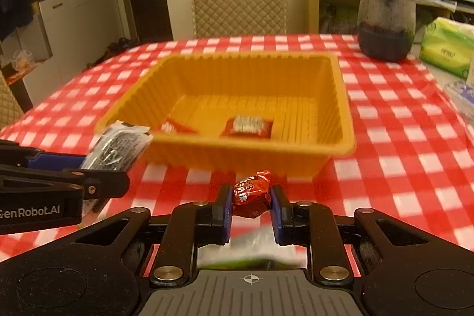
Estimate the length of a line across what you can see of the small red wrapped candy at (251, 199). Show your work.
Physical size ≈ 2.1 cm
Edges: (251, 176), (251, 218)
Size in the image = 218 - 176 = 42 px
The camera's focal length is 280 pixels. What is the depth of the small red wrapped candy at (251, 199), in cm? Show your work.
Depth = focal length × physical size / size in the image = 280 × 2.1 / 42 = 14.0 cm
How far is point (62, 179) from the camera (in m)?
0.118
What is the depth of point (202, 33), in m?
1.220
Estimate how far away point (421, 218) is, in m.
0.231
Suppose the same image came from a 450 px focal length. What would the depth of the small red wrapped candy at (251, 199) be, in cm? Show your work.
Depth = focal length × physical size / size in the image = 450 × 2.1 / 42 = 22.5 cm
